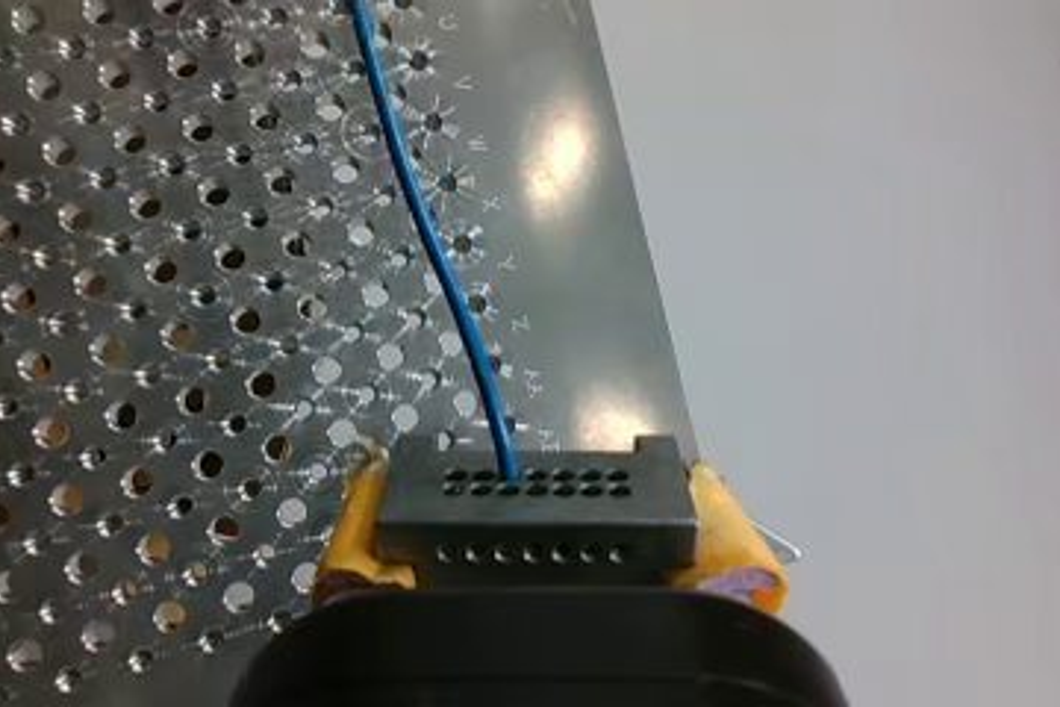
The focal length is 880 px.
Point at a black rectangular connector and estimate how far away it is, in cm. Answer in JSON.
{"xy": [590, 522], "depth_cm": 10.9}
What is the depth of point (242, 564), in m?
0.265
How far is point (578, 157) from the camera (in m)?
0.294
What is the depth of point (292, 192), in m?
0.274
